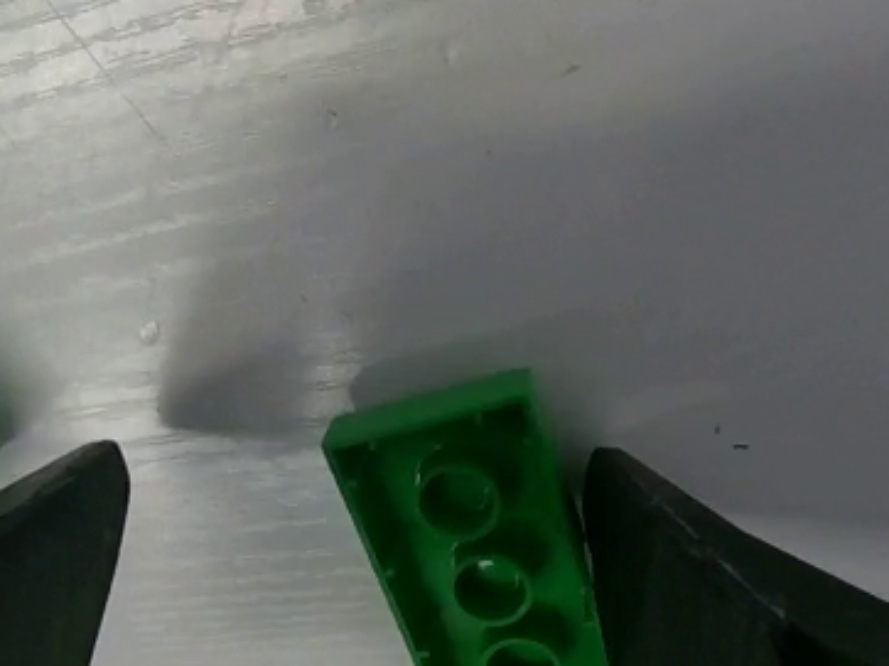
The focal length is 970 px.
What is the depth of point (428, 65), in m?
0.128
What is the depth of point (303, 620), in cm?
16.7
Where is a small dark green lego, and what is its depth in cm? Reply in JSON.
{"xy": [450, 477], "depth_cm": 14.4}
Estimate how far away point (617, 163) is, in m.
0.129
